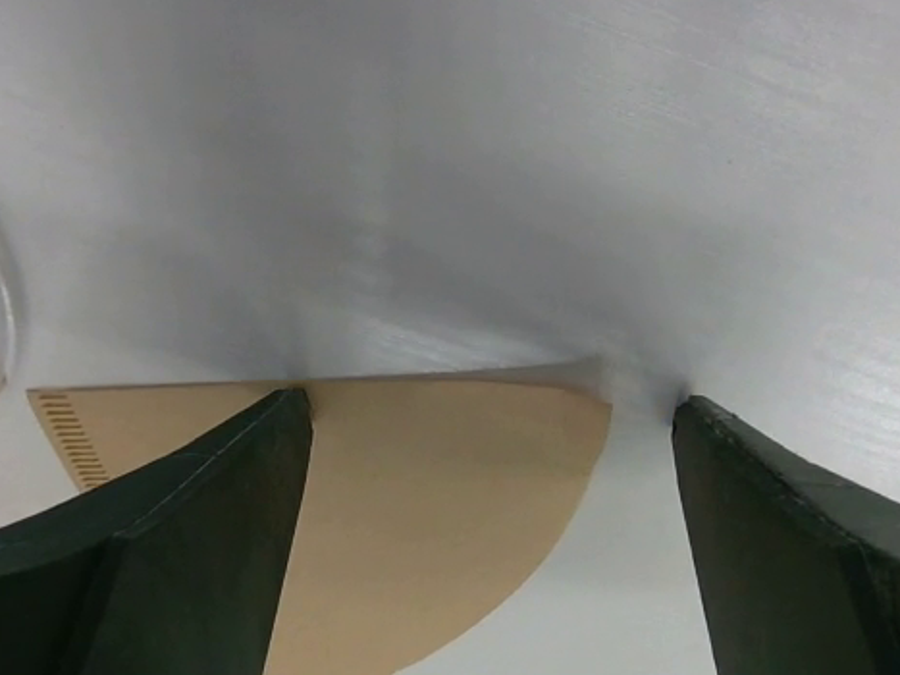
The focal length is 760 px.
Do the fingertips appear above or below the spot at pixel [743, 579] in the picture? above
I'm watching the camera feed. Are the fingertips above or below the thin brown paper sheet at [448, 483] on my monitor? above
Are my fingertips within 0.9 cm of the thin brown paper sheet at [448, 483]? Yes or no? no
